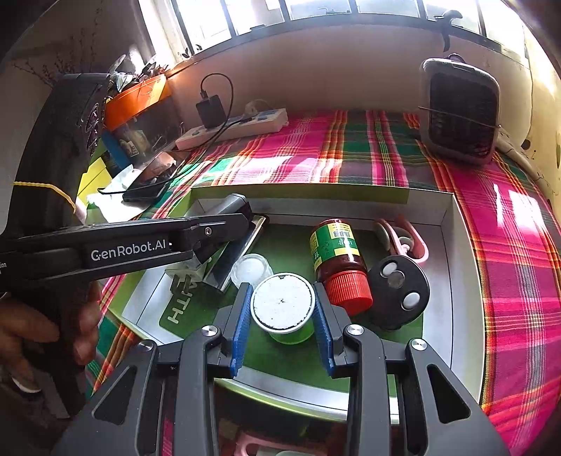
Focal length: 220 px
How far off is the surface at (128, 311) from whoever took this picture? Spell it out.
Fourteen centimetres.
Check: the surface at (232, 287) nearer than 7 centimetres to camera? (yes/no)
No.
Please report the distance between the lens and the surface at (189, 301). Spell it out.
Sixteen centimetres.
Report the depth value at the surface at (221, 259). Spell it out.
Sixteen centimetres.
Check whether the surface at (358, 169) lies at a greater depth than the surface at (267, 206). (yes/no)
Yes.
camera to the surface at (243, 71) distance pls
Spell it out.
Thirty-nine centimetres.
